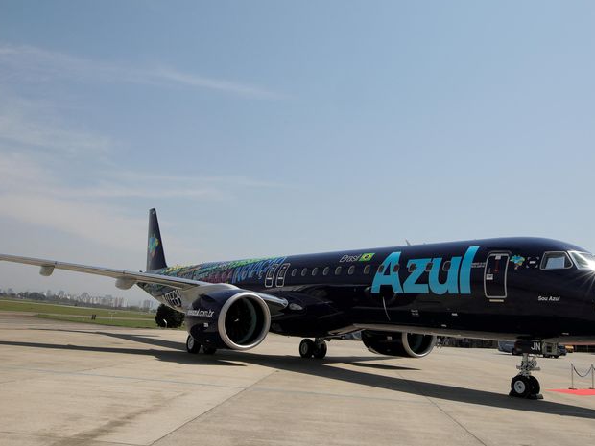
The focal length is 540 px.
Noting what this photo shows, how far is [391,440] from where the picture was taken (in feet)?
22.7

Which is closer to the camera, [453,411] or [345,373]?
[453,411]

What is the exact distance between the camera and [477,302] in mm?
12991

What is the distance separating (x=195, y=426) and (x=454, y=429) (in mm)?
3773

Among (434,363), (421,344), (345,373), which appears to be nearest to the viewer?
(345,373)

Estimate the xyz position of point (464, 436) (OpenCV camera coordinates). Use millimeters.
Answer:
(2304, 2943, 7451)

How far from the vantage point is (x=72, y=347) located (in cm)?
1930

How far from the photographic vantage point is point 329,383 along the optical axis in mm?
13322

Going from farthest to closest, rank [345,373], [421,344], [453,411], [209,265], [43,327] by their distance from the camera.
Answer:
[43,327]
[209,265]
[421,344]
[345,373]
[453,411]

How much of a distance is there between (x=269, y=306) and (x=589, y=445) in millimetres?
12298

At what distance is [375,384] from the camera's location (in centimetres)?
1371

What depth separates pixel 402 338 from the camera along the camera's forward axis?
1817 cm

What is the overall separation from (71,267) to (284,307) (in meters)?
8.05

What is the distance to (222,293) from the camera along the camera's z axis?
16.6 meters

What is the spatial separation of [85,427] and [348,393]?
6.20 m

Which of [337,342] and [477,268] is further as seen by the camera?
[337,342]

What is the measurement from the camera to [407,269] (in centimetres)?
1519

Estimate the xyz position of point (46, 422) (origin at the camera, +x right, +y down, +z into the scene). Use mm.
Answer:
(-3028, 2413, 6711)

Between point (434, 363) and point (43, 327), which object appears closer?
point (434, 363)

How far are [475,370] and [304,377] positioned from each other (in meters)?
9.10

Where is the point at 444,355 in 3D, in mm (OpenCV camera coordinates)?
(8463, 7608, 31078)

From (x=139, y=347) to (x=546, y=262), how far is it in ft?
51.9

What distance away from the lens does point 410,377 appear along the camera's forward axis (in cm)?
1595
